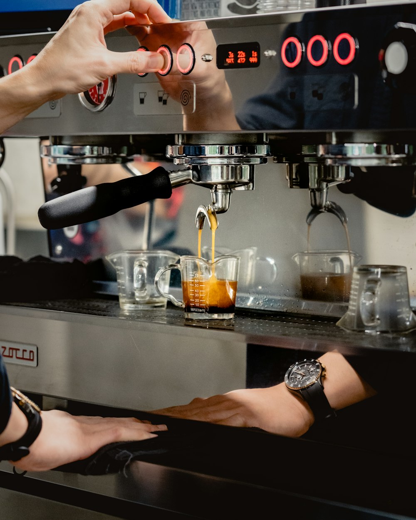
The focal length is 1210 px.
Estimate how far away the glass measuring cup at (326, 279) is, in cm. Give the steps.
Opposite edges: (292, 258), (360, 258)
Physical size ≈ 6.8 cm
Size in pixels = 360 - 292 = 68 px
Distance from the camera = focal length * physical size / size in pixels = 1210 * 6.8 / 68 = 121.0 cm
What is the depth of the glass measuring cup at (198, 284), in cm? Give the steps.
Opposite edges: (155, 287), (237, 287)
Physical size ≈ 8.1 cm
Size in pixels = 237 - 155 = 82 px
Distance from the camera = focal length * physical size / size in pixels = 1210 * 8.1 / 82 = 119.5 cm
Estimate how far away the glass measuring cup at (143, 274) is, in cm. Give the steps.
Opposite edges: (106, 258), (179, 258)
Physical size ≈ 7.7 cm
Size in pixels = 179 - 106 = 73 px
Distance from the camera = focal length * physical size / size in pixels = 1210 * 7.7 / 73 = 127.6 cm
